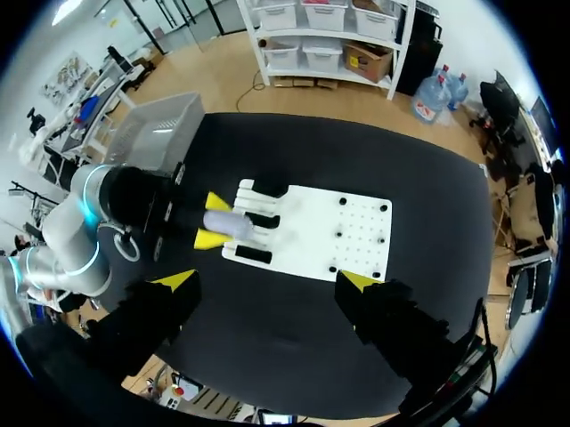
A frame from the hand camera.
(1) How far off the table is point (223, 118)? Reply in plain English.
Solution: It's 0.0 cm up.
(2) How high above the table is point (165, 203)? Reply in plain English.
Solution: Its height is 15.8 cm.
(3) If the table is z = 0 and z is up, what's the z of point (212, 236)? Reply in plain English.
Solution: It's 15.0 cm up.
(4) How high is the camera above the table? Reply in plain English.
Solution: The camera is at 32.9 cm.
